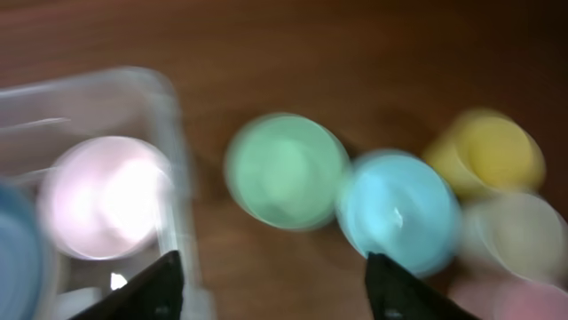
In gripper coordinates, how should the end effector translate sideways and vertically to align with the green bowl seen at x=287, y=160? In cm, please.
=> You'd move 0.5 cm right and 7.5 cm down.
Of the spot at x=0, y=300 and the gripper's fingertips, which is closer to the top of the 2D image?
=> The gripper's fingertips are closer to the top edge than the spot at x=0, y=300.
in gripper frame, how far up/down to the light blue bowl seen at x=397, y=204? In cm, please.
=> Shift 11.9 cm down.
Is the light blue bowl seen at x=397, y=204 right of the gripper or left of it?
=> Right, judging by the image.
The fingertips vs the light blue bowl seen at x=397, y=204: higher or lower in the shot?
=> The fingertips are lower in the shot.
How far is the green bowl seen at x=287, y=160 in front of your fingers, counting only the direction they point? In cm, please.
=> 24.4 cm more.
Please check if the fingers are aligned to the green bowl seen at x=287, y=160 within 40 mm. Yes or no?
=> No
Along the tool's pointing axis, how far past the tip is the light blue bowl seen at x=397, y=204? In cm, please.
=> That'd be 21.6 cm.
